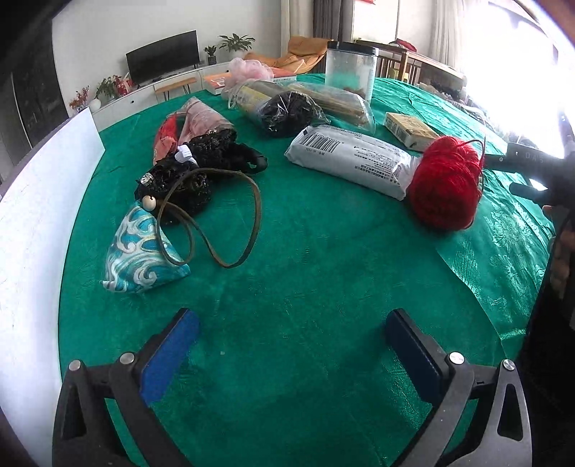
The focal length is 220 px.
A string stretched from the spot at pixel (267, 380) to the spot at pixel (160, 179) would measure 125mm.
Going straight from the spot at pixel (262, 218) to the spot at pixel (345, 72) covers 274mm.
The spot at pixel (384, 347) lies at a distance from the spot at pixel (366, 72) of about 345mm.
